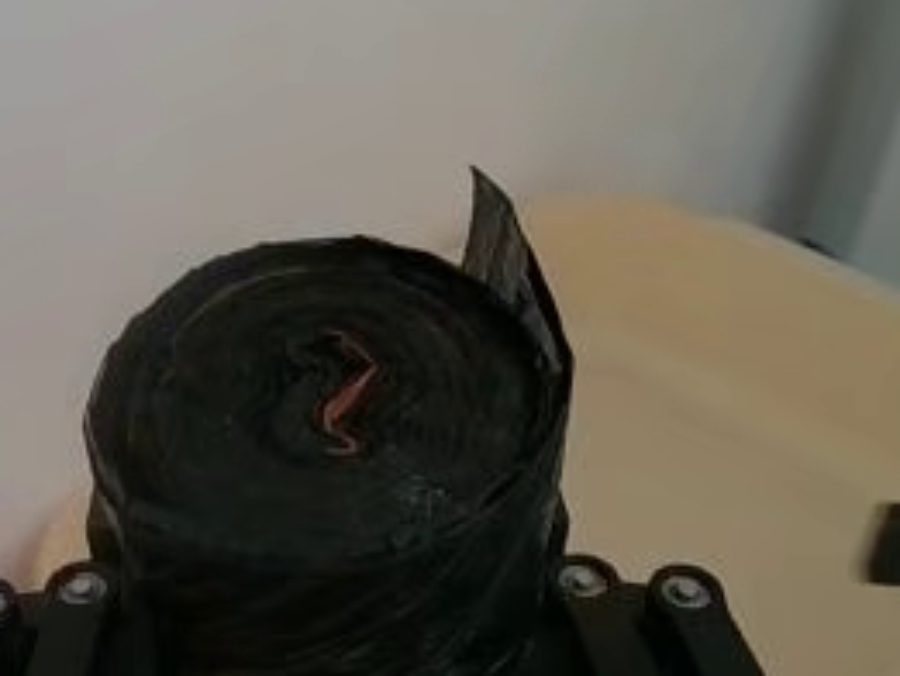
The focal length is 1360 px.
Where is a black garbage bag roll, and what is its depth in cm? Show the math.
Location: (329, 419)
Edge pixels: (95, 475), (557, 469)
Size in pixels = sqrt((557 - 95)**2 + (475 - 469)**2) = 462 px
Actual size ~ 5.0 cm
Distance = focal length * actual size / size in pixels = 1360 * 5.0 / 462 = 14.7 cm
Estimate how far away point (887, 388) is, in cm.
65.5
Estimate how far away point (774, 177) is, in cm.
100.1
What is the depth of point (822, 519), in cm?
64.5
